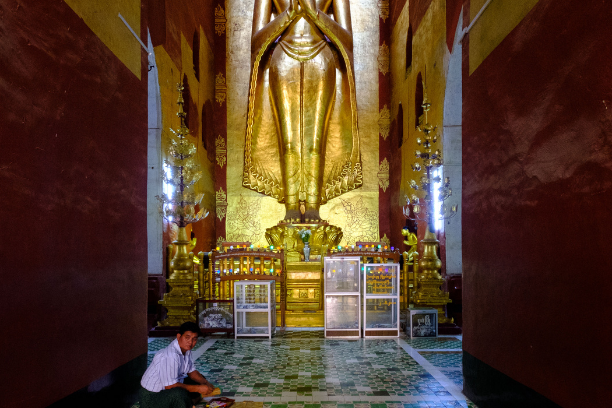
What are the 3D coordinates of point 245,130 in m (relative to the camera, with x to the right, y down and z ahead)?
(-1.27, -1.53, 10.15)

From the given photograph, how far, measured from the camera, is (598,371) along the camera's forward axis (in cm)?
198

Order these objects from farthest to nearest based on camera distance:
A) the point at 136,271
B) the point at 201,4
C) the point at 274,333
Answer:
the point at 201,4 → the point at 274,333 → the point at 136,271

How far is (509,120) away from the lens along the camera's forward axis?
287 cm

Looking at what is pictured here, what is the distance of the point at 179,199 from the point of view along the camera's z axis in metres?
6.69

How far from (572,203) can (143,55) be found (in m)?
3.00

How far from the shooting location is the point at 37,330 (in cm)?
220

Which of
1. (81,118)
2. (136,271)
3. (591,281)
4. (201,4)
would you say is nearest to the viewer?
(591,281)

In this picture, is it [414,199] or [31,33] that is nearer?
[31,33]

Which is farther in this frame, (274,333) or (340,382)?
(274,333)

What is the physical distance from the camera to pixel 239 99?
419 inches

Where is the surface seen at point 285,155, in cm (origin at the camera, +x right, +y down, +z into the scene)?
(-41, -94, 960)

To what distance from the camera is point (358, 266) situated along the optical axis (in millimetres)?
5864

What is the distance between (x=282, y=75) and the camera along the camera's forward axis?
30.8 feet

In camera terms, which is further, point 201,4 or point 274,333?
point 201,4

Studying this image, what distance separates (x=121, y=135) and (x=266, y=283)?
10.8ft

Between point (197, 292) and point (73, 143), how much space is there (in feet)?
13.5

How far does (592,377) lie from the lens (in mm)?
2021

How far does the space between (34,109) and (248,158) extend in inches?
299

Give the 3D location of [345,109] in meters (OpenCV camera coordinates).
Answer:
(0.76, -1.86, 9.65)

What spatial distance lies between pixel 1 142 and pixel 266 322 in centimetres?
468

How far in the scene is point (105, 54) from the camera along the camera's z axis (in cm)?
297

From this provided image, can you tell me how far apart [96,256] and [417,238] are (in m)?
5.24
